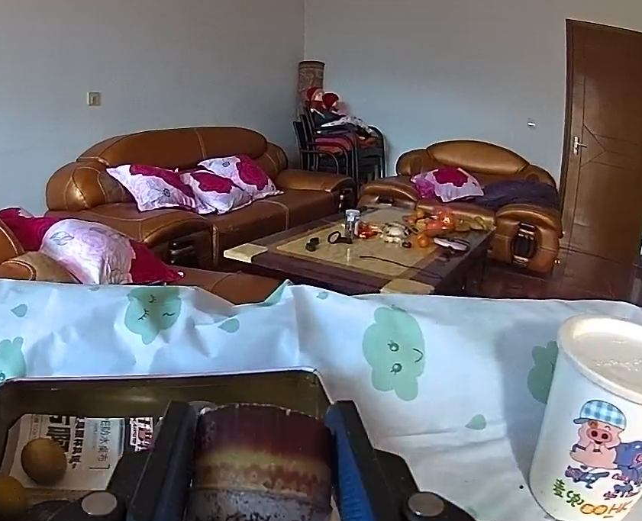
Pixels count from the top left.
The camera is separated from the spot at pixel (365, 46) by 432 cm.
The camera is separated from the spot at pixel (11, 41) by 200 cm.
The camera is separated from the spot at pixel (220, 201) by 268 cm.
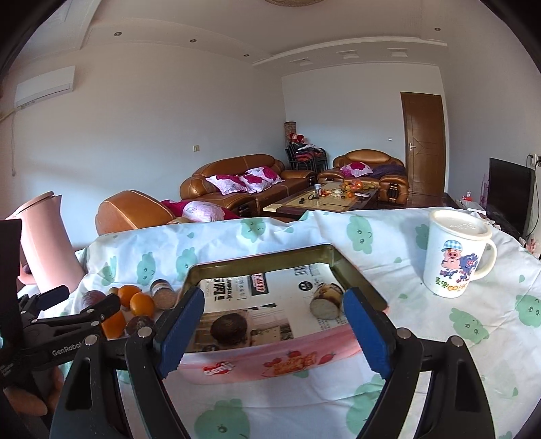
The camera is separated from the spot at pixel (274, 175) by 325 cm.
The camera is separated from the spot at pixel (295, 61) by 334 cm.
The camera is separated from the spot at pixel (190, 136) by 265 cm.
